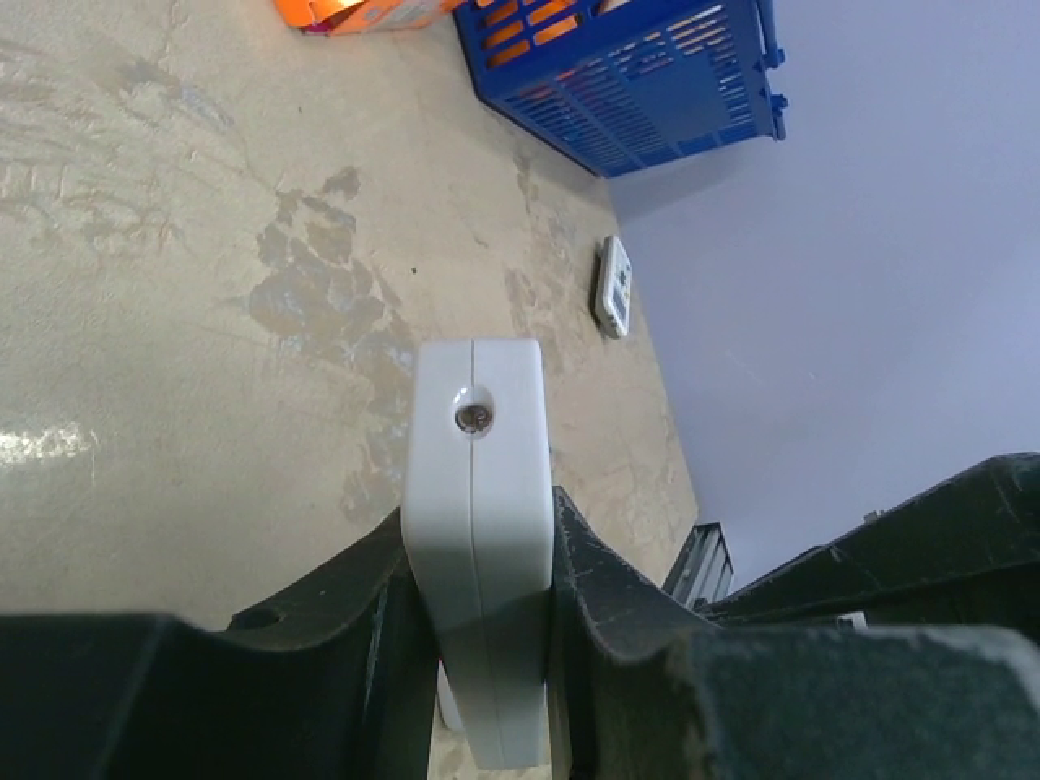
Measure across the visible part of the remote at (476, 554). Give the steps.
Actual size ≈ 2.0 cm
Opposite edges: (407, 554), (553, 554)
Apparent size = 553 − 407 = 146 px
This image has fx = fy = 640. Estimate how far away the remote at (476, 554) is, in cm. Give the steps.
Distance from the camera = focal length × actual size ÷ apparent size = 640 × 2.0 ÷ 146 = 8.8 cm
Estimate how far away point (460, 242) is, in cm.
39.3
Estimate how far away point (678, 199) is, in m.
0.796
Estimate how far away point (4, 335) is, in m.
0.157
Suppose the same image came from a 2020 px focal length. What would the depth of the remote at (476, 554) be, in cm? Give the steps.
Distance from the camera = focal length × actual size ÷ apparent size = 2020 × 2.0 ÷ 146 = 27.7 cm
